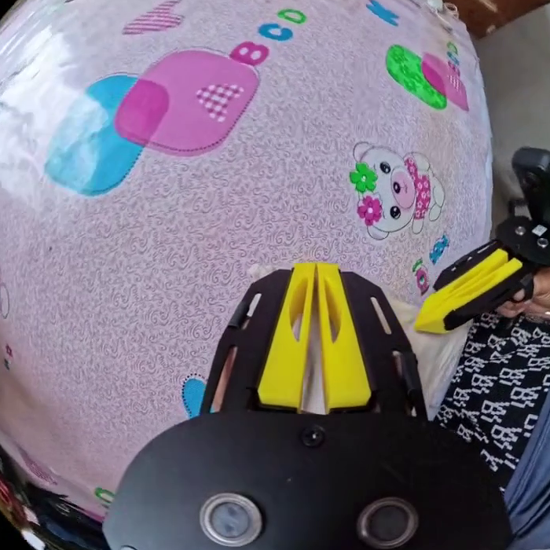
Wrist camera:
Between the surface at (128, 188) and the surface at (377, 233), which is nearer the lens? surface at (128, 188)
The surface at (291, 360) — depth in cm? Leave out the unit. 7.3
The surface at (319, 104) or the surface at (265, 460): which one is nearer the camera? surface at (265, 460)
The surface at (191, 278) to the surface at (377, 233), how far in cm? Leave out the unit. 16.8
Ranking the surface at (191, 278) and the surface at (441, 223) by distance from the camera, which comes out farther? surface at (441, 223)
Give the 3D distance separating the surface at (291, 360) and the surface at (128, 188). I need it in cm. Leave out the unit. 18.0
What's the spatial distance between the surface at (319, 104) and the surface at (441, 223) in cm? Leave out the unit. 18.9
